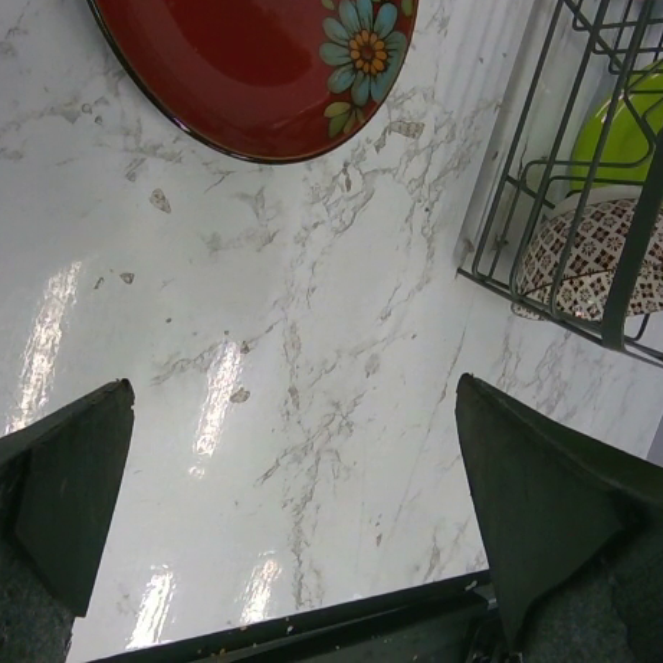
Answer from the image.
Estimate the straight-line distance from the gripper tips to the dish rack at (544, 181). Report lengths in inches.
12.3 inches
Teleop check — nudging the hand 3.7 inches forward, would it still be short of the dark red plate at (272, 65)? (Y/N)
Y
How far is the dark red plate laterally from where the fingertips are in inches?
0.4 inches to the left
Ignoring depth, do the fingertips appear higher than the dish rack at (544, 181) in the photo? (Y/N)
N
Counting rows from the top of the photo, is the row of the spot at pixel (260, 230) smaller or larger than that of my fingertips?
smaller
